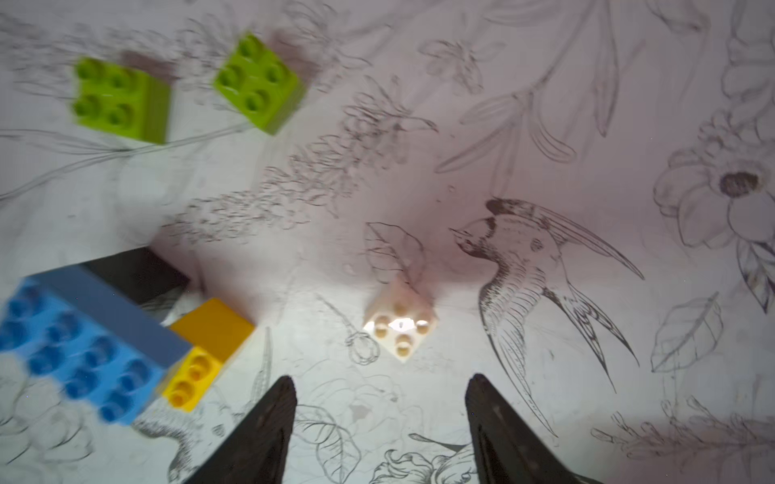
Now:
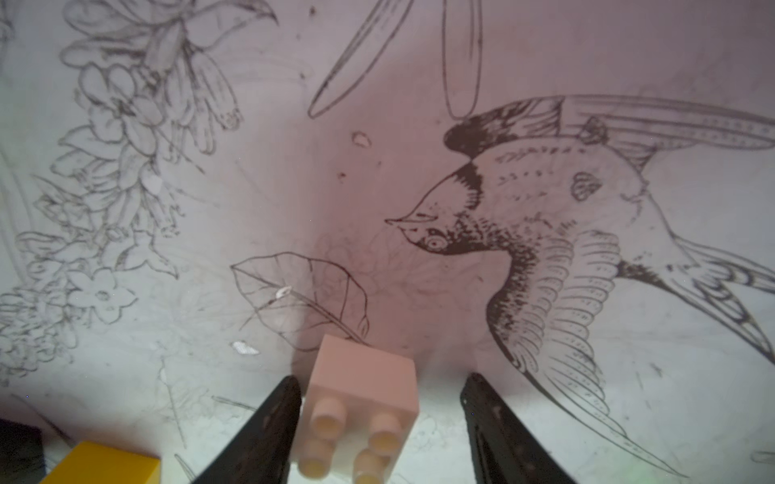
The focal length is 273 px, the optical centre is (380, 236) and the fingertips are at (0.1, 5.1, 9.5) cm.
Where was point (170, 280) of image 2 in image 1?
[332, 218]
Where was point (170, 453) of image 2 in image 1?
[264, 325]
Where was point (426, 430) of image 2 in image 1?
[426, 356]
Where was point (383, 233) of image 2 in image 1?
[445, 234]
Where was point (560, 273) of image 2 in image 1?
[518, 283]
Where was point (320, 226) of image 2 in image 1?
[418, 220]
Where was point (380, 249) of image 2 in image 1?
[441, 241]
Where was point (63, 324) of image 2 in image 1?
[257, 220]
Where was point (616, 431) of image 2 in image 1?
[526, 390]
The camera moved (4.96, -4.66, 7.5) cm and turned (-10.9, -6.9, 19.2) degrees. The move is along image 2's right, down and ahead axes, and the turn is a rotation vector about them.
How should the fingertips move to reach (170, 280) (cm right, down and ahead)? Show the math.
In image 1: (332, 218)
Lens distortion: small
Corrected for the turn = (332, 218) rotated by (10.9, 6.9, -19.2) degrees = (352, 178)
Disparity in x = 352 − 170 = 182 px
Pixels from centre = 352 − 380 = -28 px
Depth = (focal length × move right − pixels from centre × move ahead) ÷ disparity = (273 × 4.96 − (-28) × 7.5) ÷ 182 = (1354.08 − (-210)) ÷ 182 = 1564.08 ÷ 182 = 8.6 cm
Right of the camera = (x − centre x) × depth ÷ focal length = (170 − 380) × 8.6 ÷ 273 = -6.6 cm
Down from the camera = (y − centre y) × depth ÷ focal length = (280 − 236) × 8.6 ÷ 273 = 1.4 cm
Offset = (right, down, depth) − fingertips = (-6.6, 1.4, 8.6) − (0.1, 5.1, 9.5) = (-6.7, -3.7, -0.9) cm
Between the fingers? no
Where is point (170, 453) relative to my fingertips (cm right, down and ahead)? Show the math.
In image 1: (264, 325)
Lens distortion: small
Corrected for the turn = (264, 325) rotated by (10.9, 6.9, -19.2) degrees = (329, 294)
Disparity in x = 329 − 170 = 159 px
Pixels from centre = 329 − 380 = -51 px
Depth = (focal length × move right − pixels from centre × move ahead) ÷ disparity = (273 × 4.96 − (-51) × 7.5) ÷ 159 = (1354.08 − (-382.5)) ÷ 159 = 1736.58 ÷ 159 = 10.9 cm
Right of the camera ≈ -8.4 cm
Down from the camera ≈ 8.1 cm
Offset = (right, down, depth) − fingertips = (-8.4, 8.1, 10.9) − (0.1, 5.1, 9.5) = (-8.5, 3.0, 1.4) cm
Between the fingers? no
